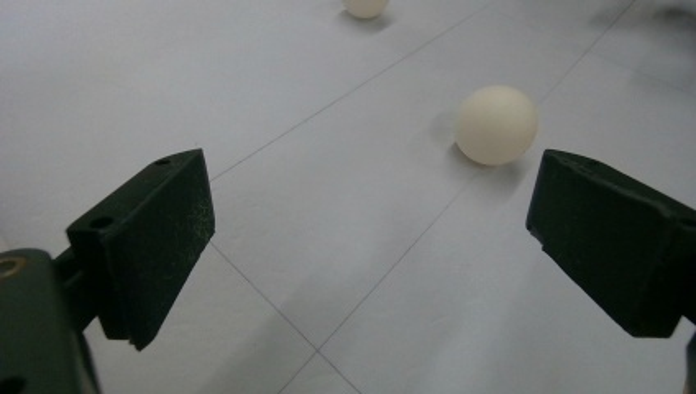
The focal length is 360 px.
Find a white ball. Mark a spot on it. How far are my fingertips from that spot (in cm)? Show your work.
Where the fingertips would meet: pixel (363, 181), depth ~ 10.8 cm
White ball: pixel (499, 119), depth ~ 16.8 cm
Forward = object depth - fingertip depth = 16.8 - 10.8 = 6.0 cm
Right of the fingertips ~ 6.7 cm
Down from the fingertips ~ -3.2 cm
Straight-line distance = sqrt(forward**2 + right**2 + down**2) = sqrt(6.0**2 + 6.7**2 + (-3.2)**2) = 9.5 cm
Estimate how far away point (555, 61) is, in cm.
26.8
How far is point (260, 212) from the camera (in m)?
0.160
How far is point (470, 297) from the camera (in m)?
0.144
